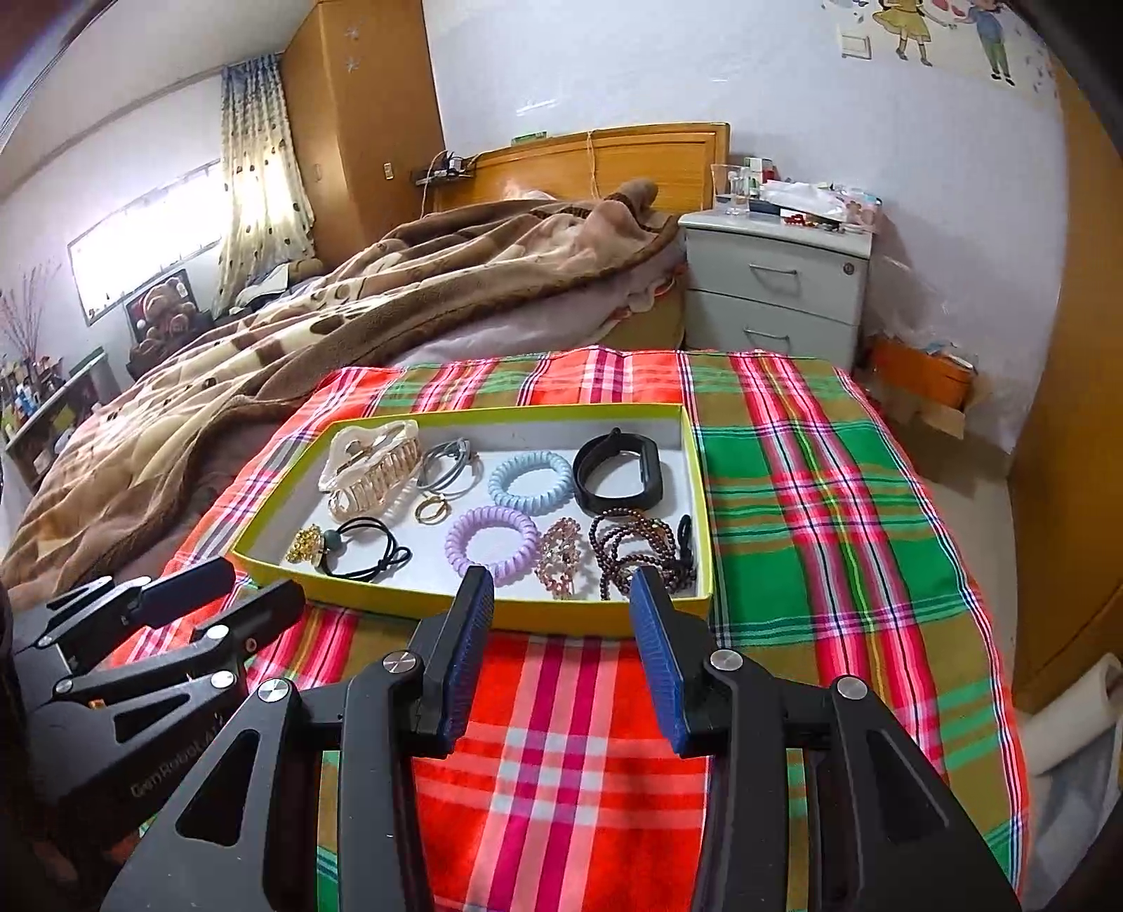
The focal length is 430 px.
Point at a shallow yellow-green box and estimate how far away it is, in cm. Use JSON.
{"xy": [516, 602], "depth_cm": 17.7}
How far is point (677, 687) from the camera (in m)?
0.07
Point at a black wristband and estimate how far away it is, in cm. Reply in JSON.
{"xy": [602, 447], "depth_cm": 27.8}
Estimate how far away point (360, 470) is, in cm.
25.2
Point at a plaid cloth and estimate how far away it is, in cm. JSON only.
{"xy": [563, 802], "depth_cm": 13.3}
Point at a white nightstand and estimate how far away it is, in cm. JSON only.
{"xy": [773, 286], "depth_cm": 72.5}
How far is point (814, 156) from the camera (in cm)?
80.2
